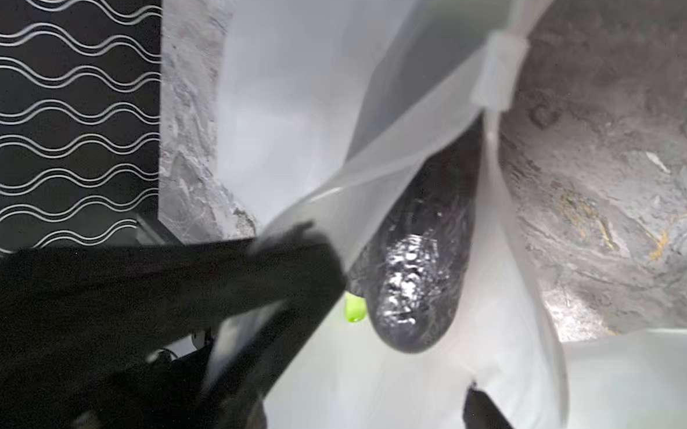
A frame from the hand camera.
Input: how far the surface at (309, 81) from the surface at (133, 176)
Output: I get 386 millimeters.
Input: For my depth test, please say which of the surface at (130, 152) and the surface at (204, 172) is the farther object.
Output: That would be the surface at (130, 152).
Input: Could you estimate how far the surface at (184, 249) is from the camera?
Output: I'd say 95 millimeters.
